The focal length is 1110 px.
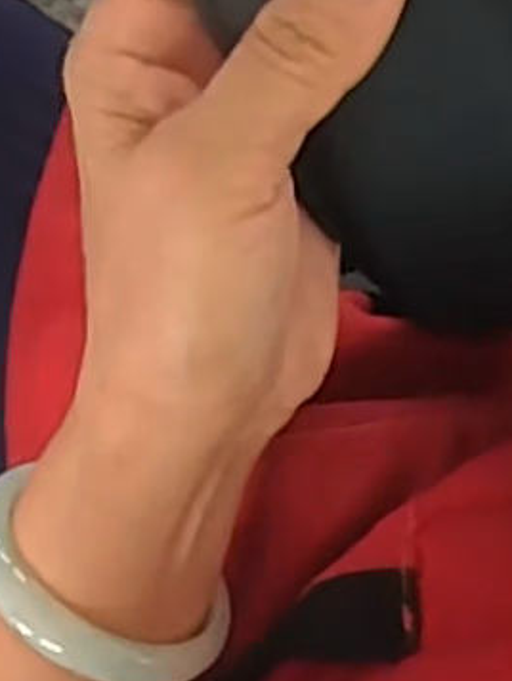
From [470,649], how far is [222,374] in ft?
0.363

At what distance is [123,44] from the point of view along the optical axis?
22.9cm

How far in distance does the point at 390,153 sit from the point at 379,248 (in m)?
0.030

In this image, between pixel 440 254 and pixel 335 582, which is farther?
pixel 335 582

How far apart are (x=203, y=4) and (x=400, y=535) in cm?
16.1

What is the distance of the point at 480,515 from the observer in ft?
1.044

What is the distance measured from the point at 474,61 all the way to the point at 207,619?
0.500 feet

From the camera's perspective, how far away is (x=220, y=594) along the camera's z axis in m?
0.292

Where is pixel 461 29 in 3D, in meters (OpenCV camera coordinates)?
(0.041, -0.062, 0.219)

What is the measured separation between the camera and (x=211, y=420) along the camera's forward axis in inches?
9.33

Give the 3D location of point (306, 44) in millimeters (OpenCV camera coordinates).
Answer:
(10, -56, 210)

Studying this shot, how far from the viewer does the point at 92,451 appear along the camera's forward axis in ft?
0.800

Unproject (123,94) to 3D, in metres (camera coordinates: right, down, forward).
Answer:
(-0.026, -0.050, 0.227)

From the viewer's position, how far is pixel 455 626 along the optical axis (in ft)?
0.946

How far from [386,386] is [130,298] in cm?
17.9

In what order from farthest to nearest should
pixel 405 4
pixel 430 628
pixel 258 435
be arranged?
pixel 430 628, pixel 258 435, pixel 405 4

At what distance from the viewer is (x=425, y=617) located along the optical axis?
296 mm

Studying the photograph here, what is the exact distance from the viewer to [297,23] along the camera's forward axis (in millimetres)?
211

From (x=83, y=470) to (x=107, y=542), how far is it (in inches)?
0.72

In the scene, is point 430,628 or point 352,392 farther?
point 352,392

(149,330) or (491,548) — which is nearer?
(149,330)

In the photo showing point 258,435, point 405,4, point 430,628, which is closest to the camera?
point 405,4

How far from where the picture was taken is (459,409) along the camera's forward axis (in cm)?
37.4
